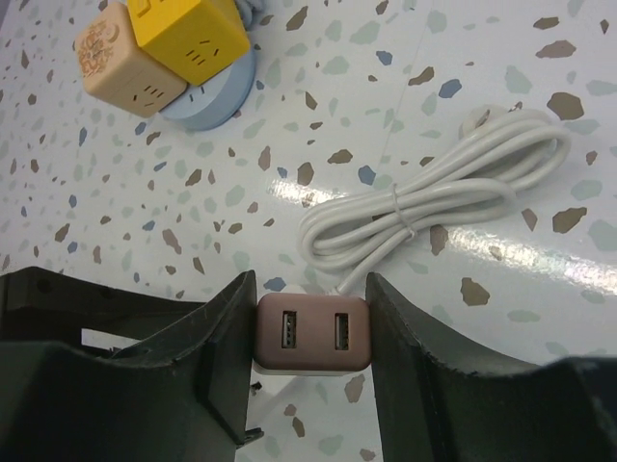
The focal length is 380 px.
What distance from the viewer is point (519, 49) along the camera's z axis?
0.806 feet

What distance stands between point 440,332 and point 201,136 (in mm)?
311

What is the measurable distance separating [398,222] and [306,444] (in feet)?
0.55

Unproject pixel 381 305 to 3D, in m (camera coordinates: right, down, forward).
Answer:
(0.020, 0.021, 0.114)

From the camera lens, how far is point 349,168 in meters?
0.28

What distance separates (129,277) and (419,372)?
346 millimetres

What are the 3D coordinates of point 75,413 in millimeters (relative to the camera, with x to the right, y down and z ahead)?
(-27, 20, 42)

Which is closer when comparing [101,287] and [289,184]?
[101,287]

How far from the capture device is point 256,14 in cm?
34.0

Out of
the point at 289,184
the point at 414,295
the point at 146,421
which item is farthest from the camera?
the point at 289,184

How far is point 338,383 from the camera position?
262 mm

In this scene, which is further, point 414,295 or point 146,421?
point 414,295

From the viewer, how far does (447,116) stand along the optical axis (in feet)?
0.85

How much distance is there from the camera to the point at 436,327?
0.301 feet

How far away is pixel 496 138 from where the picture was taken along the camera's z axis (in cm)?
19.9

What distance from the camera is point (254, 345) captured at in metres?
0.13

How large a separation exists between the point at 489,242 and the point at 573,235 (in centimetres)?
4.5
